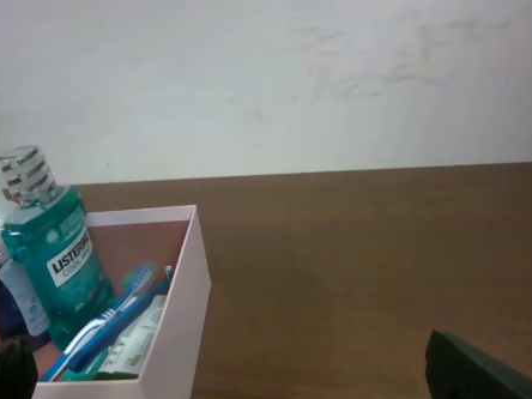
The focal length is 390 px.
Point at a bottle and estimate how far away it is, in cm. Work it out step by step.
Position in the image: (47, 237)
Edges: (17, 148), (81, 326)
Apparent size = sqrt((81 - 17)^2 + (326 - 148)^2) = 189 px
Actual size ≈ 15.5 cm
Distance = focal length * actual size / apparent size = 390 * 15.5 / 189 = 32.0 cm
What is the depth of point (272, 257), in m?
0.43
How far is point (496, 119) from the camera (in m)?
0.53
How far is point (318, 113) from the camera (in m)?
0.57
